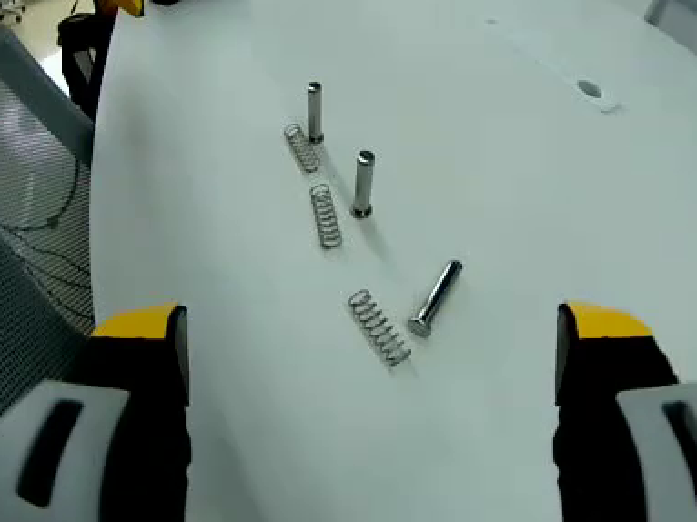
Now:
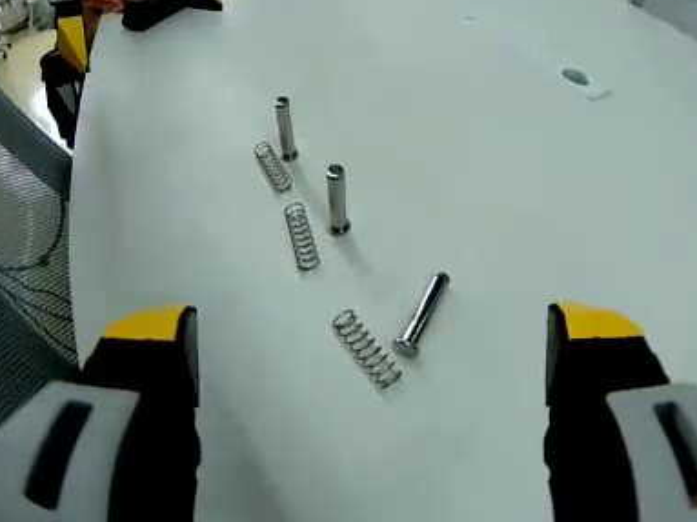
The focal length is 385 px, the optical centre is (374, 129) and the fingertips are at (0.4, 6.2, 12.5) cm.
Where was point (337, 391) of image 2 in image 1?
[349, 368]
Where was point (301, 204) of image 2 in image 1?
[326, 186]
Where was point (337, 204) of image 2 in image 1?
[363, 188]
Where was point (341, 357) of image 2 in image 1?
[354, 334]
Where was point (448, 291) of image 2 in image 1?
[461, 279]
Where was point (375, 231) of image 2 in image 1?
[396, 216]
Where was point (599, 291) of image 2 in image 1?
[603, 293]
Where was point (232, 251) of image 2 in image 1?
[257, 226]
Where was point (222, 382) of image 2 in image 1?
[240, 354]
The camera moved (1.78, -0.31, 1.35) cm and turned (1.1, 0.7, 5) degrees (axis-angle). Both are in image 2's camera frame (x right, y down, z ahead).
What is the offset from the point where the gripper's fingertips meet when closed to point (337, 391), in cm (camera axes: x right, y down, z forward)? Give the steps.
In image 1: (349, 368)
Lens distortion: too large to triangulate
Estimated depth ≈ 17.8 cm
Right of the camera ≈ -2.1 cm
Down from the camera ≈ 14.7 cm
Offset = (right, down, depth) - fingertips = (-2.1, 14.7, 17.8) - (0.4, 6.2, 12.5) = (-2.5, 8.5, 5.3) cm
Would the fingertips close on that exact spot? no
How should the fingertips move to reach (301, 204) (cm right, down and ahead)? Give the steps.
In image 1: (326, 186)
Lens distortion: small
Corrected for the turn = (326, 186) rotated by (-1.1, -0.7, -5) degrees = (327, 198)
Disparity in x = 327 - 301 = 26 px
Pixels from centre = 327 - 374 = -47 px
Depth = (focal length · move right - pixels from centre · move ahead) / disparity = (385 · 1.78 - (-47) · 1.35) / 26 = (685.3 - (-63.45)) / 26 = 748.75 / 26 = 28.8 cm
Right of the camera ≈ -5.6 cm
Down from the camera ≈ 5.8 cm
Offset = (right, down, depth) - fingertips = (-5.6, 5.8, 28.8) - (0.4, 6.2, 12.5) = (-6.0, -0.4, 16.3) cm
Would the fingertips close on that exact spot? no
